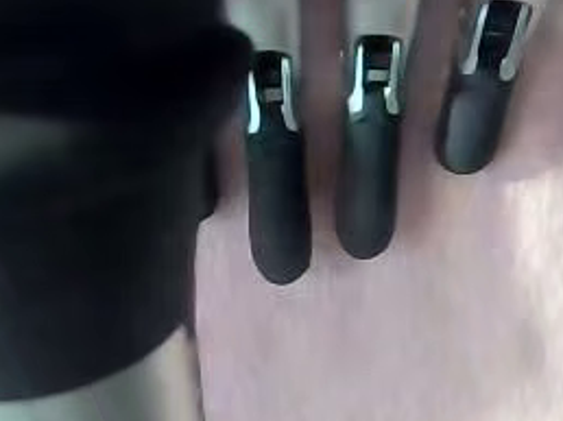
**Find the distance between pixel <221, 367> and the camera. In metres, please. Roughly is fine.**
0.17 metres.

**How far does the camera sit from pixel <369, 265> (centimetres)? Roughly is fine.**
16 centimetres.

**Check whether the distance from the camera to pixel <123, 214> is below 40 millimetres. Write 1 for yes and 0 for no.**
0

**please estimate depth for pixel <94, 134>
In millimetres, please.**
50 millimetres.

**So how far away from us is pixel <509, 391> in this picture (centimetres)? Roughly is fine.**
18 centimetres.

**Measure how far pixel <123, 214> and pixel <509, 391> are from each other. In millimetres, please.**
149 millimetres.

